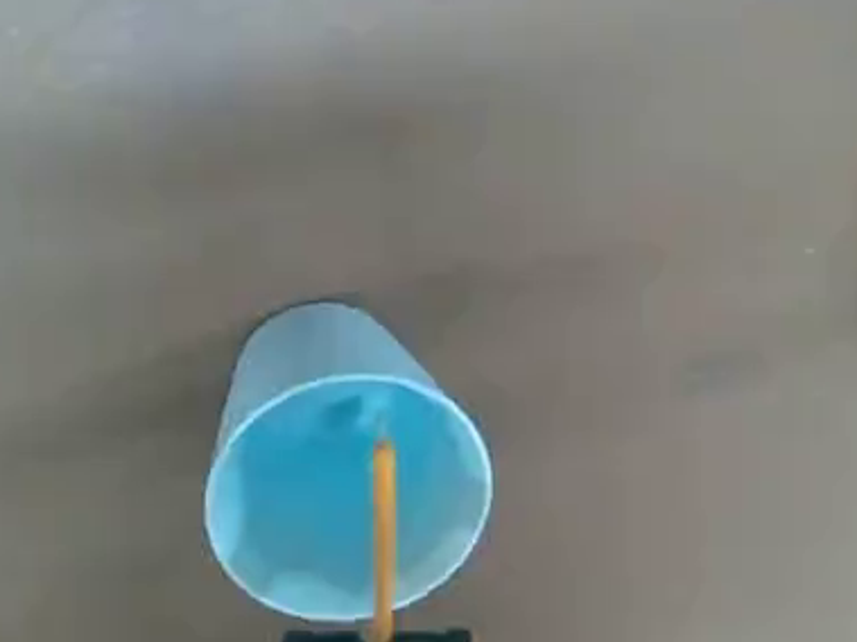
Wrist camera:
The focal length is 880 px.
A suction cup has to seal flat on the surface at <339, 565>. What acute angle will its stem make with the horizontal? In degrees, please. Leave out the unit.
5

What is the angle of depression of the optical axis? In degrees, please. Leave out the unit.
69

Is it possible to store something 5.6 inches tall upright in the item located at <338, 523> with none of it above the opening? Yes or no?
no

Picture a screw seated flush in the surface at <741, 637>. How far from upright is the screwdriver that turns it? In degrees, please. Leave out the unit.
0

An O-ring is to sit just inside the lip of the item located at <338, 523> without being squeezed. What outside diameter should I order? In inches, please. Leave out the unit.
2.7

